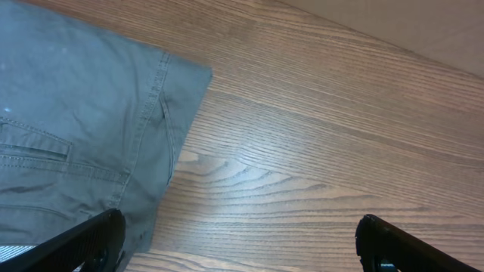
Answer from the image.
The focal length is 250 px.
lateral correction for the shorts at (76, 113): left
estimated depth of the shorts at (76, 113): 25.6cm
